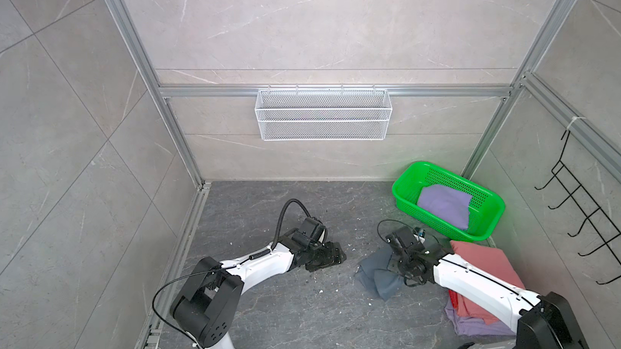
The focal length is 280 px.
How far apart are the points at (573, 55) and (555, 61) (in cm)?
7.7
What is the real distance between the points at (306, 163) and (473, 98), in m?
0.666
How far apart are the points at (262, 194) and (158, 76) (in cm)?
54.5
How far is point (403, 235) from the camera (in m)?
0.684
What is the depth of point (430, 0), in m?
0.749
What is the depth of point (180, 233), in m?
1.114
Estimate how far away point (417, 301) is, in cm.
88.9
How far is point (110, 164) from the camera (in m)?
0.746
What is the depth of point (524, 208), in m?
0.932
